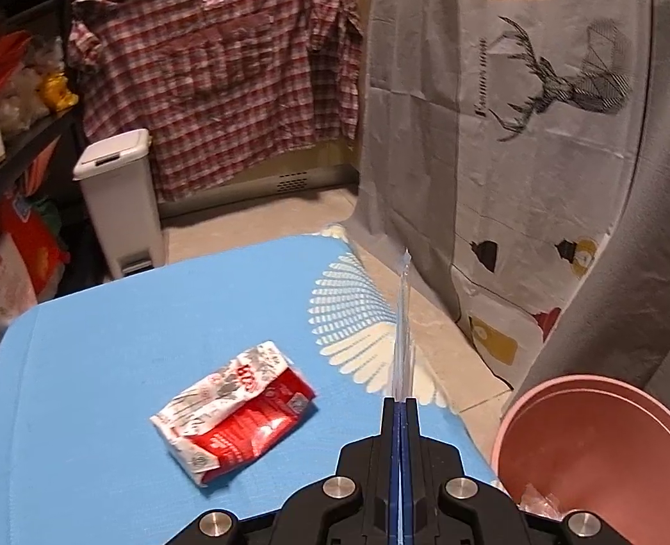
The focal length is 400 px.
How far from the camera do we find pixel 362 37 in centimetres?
99.2

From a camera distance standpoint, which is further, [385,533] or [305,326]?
[305,326]

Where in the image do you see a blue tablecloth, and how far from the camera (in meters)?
[100, 503], 0.221 meters

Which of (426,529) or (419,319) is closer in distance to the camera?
(426,529)

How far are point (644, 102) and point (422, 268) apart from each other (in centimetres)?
64.7

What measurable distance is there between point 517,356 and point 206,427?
1.822ft

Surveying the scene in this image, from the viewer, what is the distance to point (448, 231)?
0.73 metres

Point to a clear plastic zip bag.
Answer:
(402, 336)

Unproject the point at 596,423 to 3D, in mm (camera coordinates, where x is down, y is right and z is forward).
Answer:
(170, 295, 353)

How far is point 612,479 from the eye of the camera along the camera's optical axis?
0.34 m

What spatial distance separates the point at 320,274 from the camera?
17.32 inches

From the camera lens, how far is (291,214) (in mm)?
1228

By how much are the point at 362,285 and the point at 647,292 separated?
1.049ft

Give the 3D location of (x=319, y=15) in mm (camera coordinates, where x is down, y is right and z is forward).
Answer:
(-700, -71, 911)

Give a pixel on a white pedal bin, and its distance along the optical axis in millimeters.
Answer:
(122, 195), 852 millimeters

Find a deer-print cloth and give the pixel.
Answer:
(529, 86)

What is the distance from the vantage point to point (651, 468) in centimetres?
29.2

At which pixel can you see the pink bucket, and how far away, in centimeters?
(612, 458), 34.6 centimeters

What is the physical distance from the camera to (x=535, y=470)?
0.41m

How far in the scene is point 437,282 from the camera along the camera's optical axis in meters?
0.86

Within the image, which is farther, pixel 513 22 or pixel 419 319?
pixel 419 319

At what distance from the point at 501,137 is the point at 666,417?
43.5 centimetres
